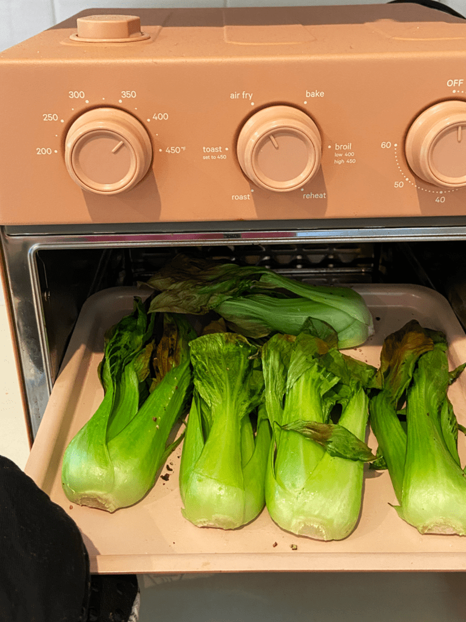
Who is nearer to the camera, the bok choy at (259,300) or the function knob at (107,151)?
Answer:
function knob
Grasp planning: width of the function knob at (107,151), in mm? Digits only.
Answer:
44
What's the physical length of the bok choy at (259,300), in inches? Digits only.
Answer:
6.2
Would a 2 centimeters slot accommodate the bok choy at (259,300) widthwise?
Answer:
Nope
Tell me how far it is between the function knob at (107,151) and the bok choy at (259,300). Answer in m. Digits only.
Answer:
0.198
